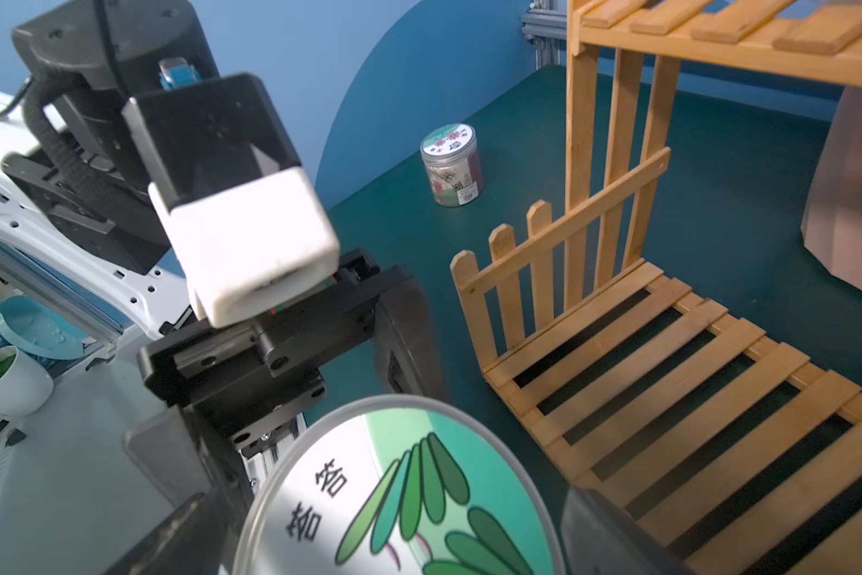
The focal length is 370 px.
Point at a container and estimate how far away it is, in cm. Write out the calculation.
Position in the image: (450, 159)
Opposite edges: (427, 173), (478, 158)
Span in pixels = sqrt((478 - 427)^2 + (173 - 158)^2) = 53 px
True span ≈ 7.7 cm
Depth = focal length * true span / span in pixels = 370 * 7.7 / 53 = 53.8 cm
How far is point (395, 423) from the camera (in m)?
0.11
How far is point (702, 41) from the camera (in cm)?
16.1
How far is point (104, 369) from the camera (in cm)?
65.7
